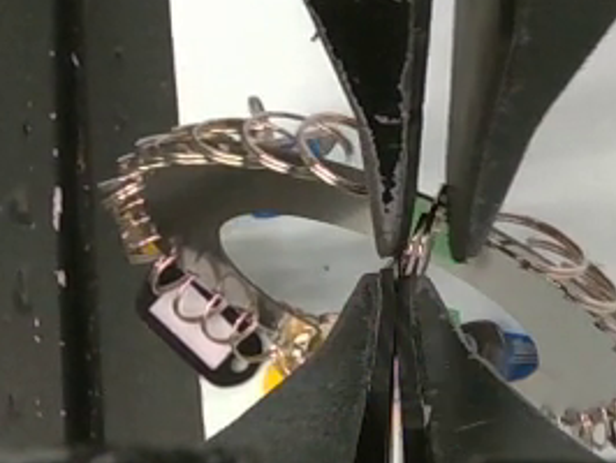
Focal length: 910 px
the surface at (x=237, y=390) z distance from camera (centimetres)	30
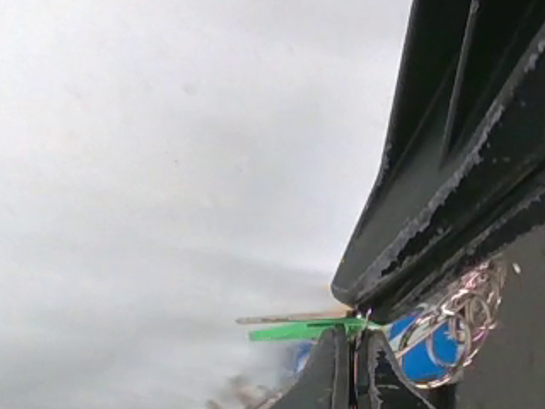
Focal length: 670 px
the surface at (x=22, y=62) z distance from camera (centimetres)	36
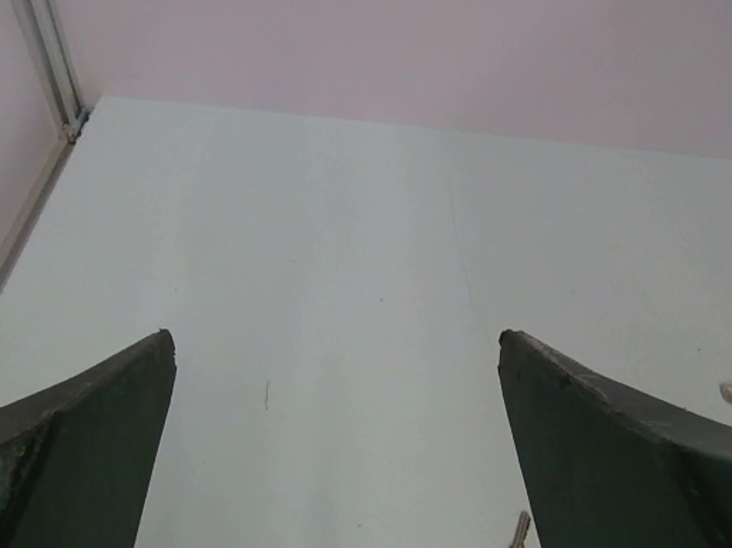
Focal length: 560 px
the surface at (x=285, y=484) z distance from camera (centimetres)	41
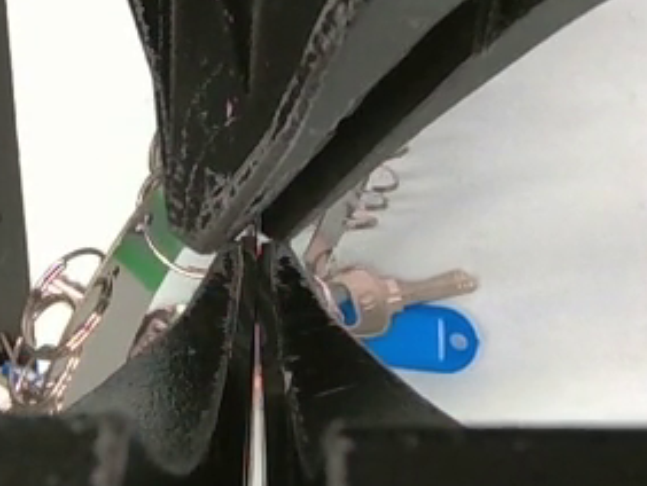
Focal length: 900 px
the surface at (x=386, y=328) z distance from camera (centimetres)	30
